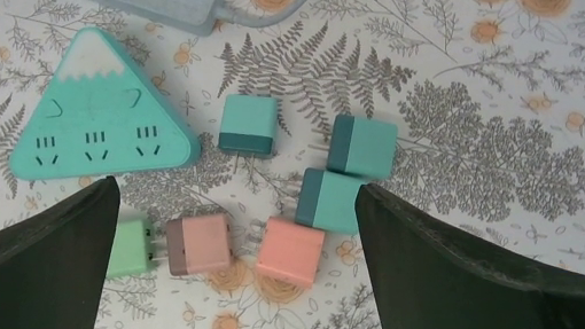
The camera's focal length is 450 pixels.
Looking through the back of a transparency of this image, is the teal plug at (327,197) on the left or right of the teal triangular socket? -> left
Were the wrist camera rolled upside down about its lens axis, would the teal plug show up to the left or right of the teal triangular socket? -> left
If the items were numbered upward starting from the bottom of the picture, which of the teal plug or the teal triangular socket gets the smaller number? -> the teal plug
